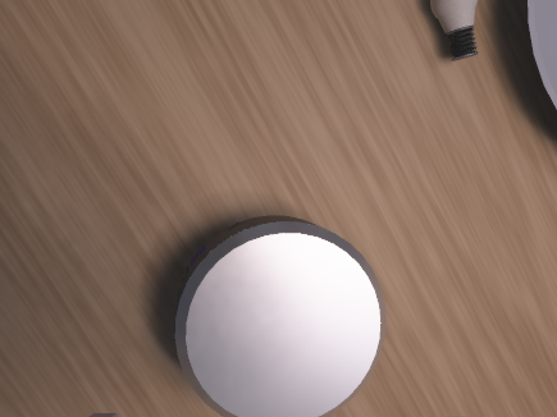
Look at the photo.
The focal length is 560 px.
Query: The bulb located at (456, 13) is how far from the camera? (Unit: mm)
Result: 238 millimeters
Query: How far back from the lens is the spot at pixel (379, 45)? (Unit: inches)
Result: 9.9 inches
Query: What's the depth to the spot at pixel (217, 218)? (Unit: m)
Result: 0.244 meters
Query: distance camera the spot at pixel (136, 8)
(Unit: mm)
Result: 232 millimeters
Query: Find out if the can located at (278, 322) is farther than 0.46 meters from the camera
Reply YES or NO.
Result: NO
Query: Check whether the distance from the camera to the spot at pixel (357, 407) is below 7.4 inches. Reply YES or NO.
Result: NO
